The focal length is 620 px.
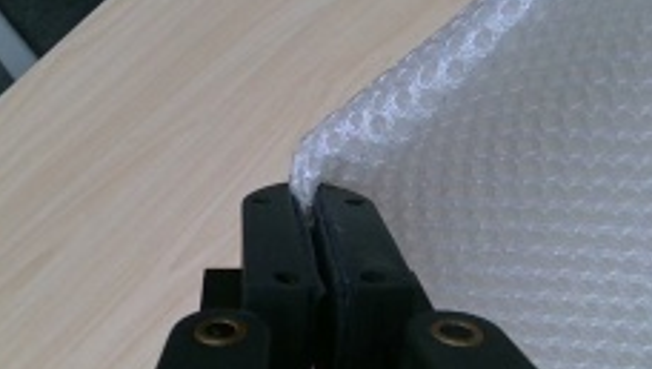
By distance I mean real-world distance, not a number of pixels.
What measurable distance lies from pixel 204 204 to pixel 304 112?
2.41 inches

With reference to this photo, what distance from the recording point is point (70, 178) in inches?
11.78

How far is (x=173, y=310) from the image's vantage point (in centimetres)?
25.2

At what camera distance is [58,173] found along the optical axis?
0.302m

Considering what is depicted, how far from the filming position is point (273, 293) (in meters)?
0.080

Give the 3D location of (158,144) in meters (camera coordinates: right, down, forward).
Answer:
(-0.081, -0.019, 0.296)

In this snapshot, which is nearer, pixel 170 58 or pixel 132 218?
pixel 132 218

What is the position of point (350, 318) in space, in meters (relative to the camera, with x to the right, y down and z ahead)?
(0.003, 0.017, 0.079)

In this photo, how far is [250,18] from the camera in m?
0.321

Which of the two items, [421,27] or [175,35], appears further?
[175,35]

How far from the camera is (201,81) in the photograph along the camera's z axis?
0.309m

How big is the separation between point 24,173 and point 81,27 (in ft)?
0.314

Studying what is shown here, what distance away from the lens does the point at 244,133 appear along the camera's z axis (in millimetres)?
288

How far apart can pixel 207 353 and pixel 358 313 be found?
0.021 meters

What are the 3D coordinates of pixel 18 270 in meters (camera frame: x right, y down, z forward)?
(-0.146, 0.041, 0.280)

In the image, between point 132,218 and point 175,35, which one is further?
point 175,35

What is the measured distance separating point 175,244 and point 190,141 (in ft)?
0.175

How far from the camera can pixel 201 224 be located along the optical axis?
26.9 cm

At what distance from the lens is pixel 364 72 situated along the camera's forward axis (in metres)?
0.288

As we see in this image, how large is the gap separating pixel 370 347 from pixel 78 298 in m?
0.221

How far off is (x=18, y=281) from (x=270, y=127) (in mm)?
139
